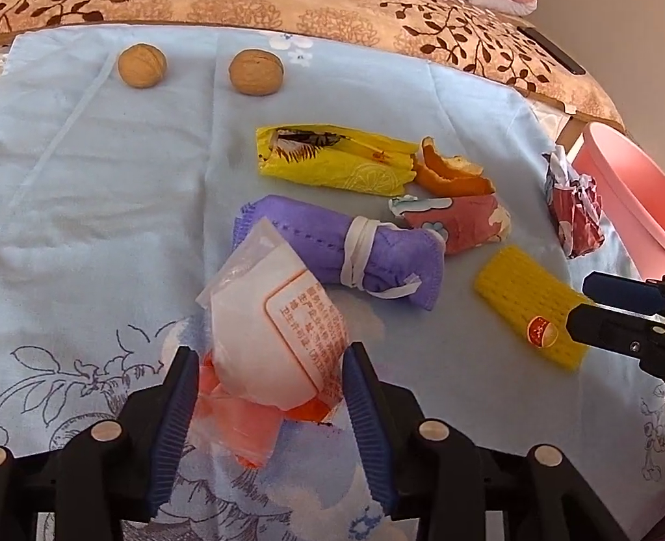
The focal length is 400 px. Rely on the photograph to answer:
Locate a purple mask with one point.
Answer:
(333, 246)

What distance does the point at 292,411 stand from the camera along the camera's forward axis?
12.0 cm

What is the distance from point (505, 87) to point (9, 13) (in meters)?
0.59

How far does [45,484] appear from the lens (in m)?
0.06

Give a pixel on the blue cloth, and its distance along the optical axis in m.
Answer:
(40,214), 0.159 m

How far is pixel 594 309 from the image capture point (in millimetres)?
163

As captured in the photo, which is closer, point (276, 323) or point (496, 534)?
point (276, 323)

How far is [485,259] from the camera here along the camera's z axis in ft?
0.77

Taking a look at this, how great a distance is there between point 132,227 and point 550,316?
0.739ft

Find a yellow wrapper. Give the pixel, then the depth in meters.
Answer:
(333, 156), 0.212 meters

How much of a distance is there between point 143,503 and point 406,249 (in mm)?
136

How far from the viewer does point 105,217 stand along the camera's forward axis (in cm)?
17.2

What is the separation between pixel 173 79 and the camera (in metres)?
0.25

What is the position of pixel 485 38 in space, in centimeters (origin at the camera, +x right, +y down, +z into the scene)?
(25.1, -35.0, 51.4)

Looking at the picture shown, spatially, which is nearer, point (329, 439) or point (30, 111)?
point (329, 439)

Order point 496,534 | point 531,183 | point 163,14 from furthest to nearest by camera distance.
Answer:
point 163,14, point 531,183, point 496,534

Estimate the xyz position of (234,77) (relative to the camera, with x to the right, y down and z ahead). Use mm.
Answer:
(-64, -134, 249)

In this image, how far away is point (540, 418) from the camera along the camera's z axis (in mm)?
178

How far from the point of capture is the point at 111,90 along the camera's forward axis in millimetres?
228

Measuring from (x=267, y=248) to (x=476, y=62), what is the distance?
0.52 m
